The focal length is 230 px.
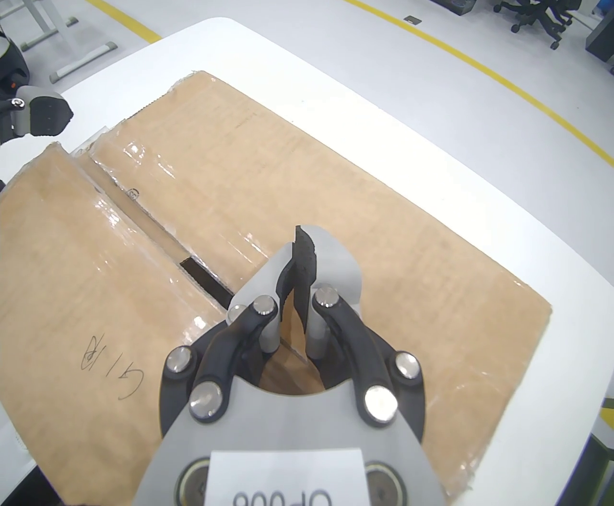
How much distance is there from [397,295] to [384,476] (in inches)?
3.44

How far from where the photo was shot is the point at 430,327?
0.117 m

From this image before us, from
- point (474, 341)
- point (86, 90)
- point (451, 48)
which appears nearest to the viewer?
point (474, 341)

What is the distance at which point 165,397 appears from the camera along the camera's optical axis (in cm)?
6.2

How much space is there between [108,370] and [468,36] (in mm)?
2659

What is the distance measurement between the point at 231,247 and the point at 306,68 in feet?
1.558

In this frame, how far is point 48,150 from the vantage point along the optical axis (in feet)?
0.471

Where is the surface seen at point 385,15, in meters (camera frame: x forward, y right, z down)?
(1.630, 0.695, -1.786)

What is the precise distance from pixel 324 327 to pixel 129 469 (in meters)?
0.108

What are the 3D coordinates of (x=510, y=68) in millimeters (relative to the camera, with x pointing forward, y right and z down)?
(1467, 1554, -1294)

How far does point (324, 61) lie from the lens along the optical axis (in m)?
1.395

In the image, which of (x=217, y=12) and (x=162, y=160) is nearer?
(x=162, y=160)

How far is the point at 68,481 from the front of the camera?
0.298 ft

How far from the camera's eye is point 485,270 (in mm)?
132

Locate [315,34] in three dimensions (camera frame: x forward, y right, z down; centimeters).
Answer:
(150.0, 14.0, -145.8)

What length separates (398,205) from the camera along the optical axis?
0.146 meters

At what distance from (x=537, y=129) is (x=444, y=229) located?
6.287 feet

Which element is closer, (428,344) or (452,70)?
(428,344)

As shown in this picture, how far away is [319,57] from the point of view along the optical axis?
1409mm

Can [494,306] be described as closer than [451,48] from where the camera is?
Yes

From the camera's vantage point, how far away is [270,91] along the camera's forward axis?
16.40 inches

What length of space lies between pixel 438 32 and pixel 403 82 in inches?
30.63

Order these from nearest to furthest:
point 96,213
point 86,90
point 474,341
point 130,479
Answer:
point 130,479, point 474,341, point 96,213, point 86,90
